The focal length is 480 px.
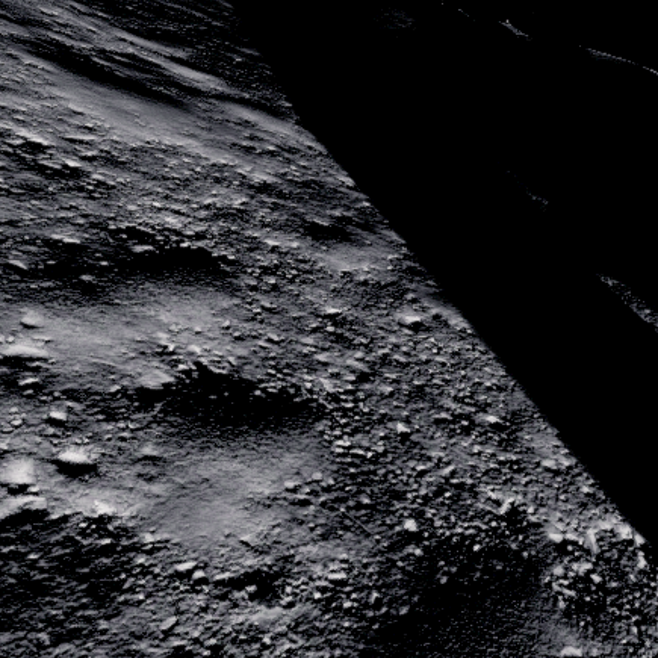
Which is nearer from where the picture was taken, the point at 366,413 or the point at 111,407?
the point at 111,407

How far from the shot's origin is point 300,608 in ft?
4.87

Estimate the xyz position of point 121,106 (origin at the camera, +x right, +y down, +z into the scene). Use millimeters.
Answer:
(-1705, -1851, 4296)

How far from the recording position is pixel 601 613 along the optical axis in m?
1.80

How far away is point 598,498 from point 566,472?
7.6 inches

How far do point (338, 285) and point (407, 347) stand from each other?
0.64 m

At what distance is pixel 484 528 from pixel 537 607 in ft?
1.10

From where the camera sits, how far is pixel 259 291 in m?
2.79

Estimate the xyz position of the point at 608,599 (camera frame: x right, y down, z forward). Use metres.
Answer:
(1.16, 1.12, 1.87)

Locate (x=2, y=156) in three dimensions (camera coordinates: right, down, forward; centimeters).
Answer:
(-184, -98, 299)

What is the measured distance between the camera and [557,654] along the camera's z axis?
1.62m

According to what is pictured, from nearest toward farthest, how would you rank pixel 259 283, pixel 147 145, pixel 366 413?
pixel 366 413, pixel 259 283, pixel 147 145

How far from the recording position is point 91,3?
7.16 meters

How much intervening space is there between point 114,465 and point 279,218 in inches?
92.2

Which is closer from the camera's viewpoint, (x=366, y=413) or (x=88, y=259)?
(x=366, y=413)

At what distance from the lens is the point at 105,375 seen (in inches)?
77.4

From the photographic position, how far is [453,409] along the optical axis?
8.27 feet

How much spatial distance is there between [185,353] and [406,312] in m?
1.51

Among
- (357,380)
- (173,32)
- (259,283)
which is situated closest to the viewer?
(357,380)

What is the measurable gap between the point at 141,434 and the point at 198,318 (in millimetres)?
755

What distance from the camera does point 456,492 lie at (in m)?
2.06

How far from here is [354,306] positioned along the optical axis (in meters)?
3.01
